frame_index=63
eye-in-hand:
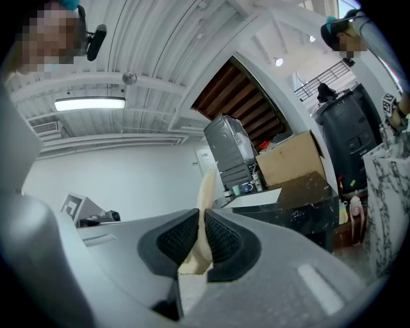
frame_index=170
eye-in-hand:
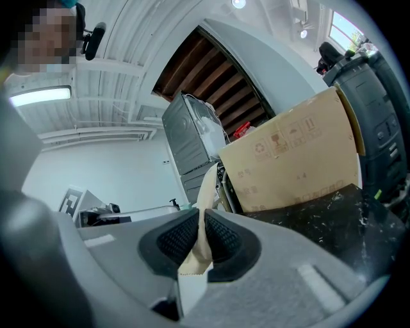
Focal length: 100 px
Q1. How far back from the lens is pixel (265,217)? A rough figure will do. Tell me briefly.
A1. The range from the camera to pixel (265,217) is 0.3 m.

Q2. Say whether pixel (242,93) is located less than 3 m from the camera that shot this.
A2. Yes

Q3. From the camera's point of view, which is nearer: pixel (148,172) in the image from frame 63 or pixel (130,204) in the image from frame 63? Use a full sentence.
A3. Between pixel (148,172) in the image from frame 63 and pixel (130,204) in the image from frame 63, the one more in the foreground is pixel (130,204) in the image from frame 63.

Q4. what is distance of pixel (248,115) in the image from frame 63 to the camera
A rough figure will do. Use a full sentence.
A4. The depth of pixel (248,115) in the image from frame 63 is 2.0 m.

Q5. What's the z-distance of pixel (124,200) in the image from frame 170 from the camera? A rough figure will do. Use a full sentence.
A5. The range from the camera to pixel (124,200) in the image from frame 170 is 1.6 m.

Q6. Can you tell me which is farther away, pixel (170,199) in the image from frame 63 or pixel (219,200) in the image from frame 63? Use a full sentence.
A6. Of pixel (170,199) in the image from frame 63 and pixel (219,200) in the image from frame 63, the one with the larger depth is pixel (170,199) in the image from frame 63.

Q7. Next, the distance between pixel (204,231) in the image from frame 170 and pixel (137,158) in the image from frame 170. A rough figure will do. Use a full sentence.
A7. As the crow flies, pixel (204,231) in the image from frame 170 to pixel (137,158) in the image from frame 170 is 2.5 m.

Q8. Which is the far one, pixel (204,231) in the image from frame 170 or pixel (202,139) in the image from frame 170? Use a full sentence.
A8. Of the two, pixel (204,231) in the image from frame 170 and pixel (202,139) in the image from frame 170, the farther is pixel (202,139) in the image from frame 170.

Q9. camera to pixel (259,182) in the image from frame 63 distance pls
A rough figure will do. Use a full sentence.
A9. Pixel (259,182) in the image from frame 63 lies at roughly 0.8 m from the camera.

